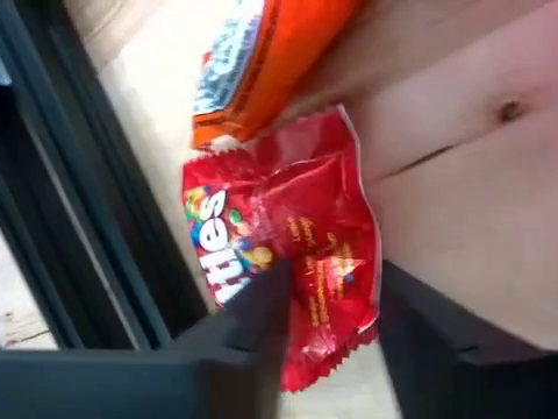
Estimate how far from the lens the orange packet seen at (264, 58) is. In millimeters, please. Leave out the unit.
77

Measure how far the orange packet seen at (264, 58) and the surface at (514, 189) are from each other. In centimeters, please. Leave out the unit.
5.8

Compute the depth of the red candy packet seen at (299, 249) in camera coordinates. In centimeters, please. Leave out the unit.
8.8

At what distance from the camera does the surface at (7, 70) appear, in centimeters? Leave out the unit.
12.6

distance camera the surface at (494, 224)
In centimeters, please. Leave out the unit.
7.9

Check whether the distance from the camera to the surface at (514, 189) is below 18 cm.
Yes

